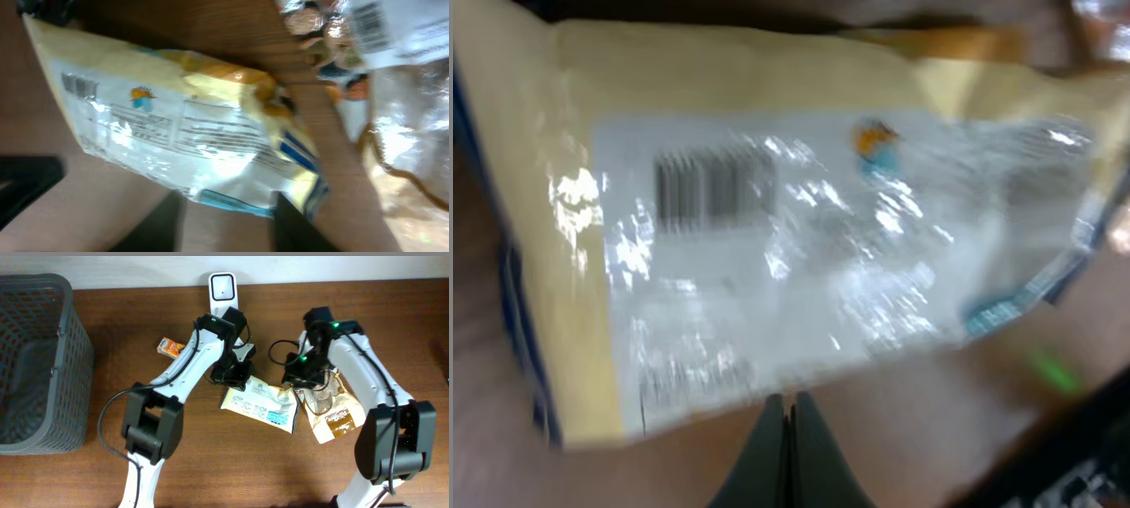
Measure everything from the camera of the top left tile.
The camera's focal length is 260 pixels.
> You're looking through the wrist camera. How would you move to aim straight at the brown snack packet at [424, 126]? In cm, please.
11.0 centimetres to the right, then 0.5 centimetres up
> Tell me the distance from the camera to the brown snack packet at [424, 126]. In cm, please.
13.9 centimetres
